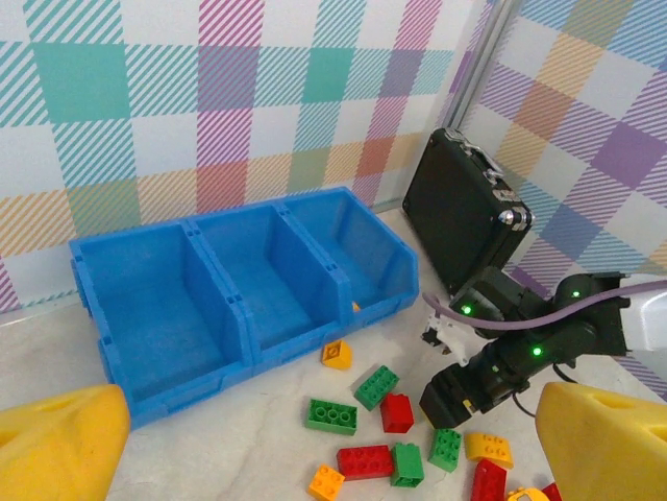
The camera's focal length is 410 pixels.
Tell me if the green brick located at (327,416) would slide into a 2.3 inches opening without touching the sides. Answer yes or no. Yes
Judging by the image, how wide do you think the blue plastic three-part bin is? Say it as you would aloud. Ten inches
